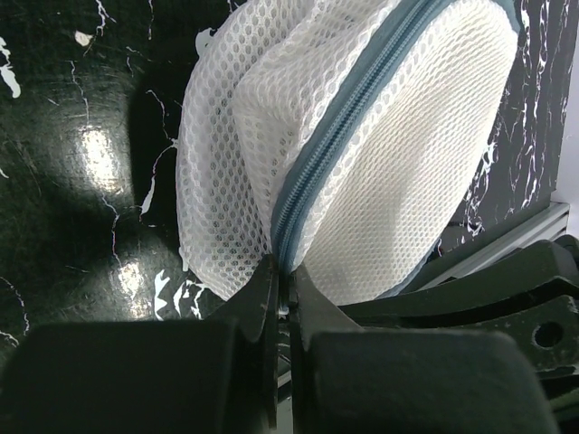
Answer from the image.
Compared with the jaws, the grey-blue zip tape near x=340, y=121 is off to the right.
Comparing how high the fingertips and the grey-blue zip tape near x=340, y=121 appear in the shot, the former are lower.
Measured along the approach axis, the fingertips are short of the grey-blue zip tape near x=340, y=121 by 18 mm.
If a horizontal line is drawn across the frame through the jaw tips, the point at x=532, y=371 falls below it.
